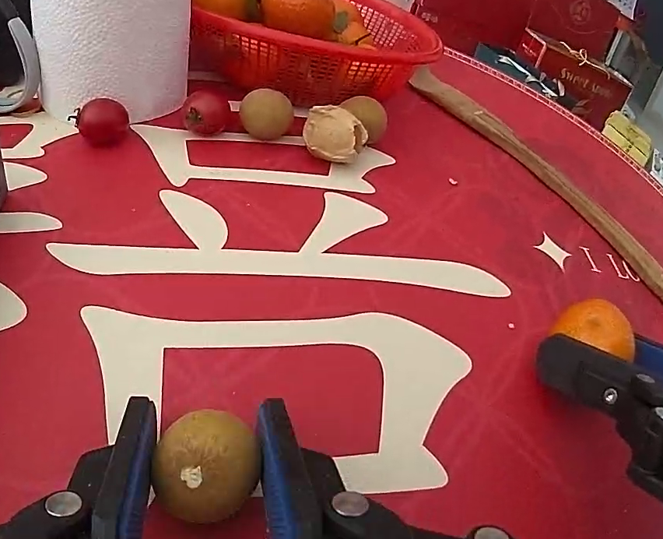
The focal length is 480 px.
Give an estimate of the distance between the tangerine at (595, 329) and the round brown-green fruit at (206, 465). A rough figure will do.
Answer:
Around 14 cm.
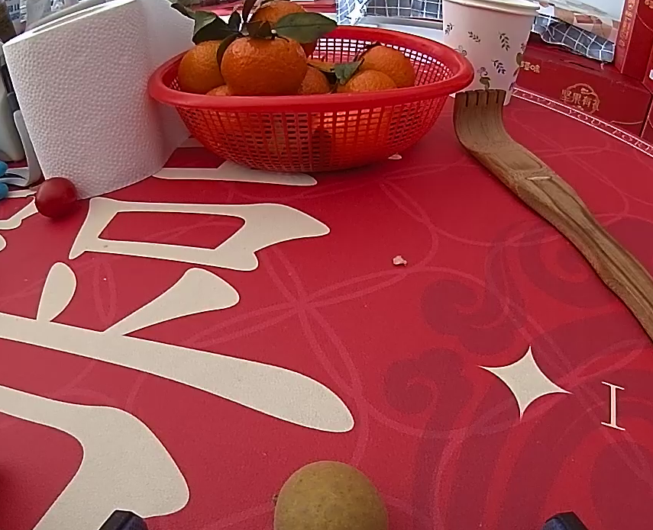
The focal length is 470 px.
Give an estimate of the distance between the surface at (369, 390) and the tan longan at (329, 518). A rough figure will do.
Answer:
Around 5 cm.
